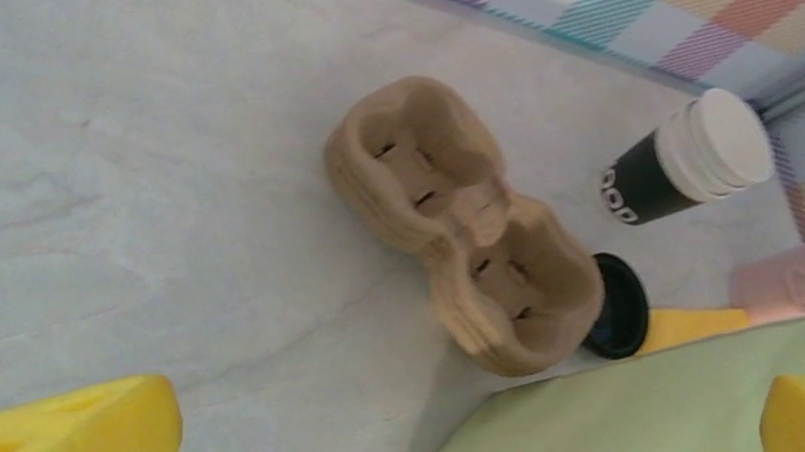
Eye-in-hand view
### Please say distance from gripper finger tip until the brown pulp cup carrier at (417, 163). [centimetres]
34.1 centimetres

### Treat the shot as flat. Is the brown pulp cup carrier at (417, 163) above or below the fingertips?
above

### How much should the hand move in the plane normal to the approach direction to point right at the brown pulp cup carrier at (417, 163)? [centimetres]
left 3.6 centimetres, then down 10.0 centimetres

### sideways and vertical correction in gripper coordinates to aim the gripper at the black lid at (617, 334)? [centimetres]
right 13.0 centimetres, then down 25.9 centimetres

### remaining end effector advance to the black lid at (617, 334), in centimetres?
32.3 centimetres

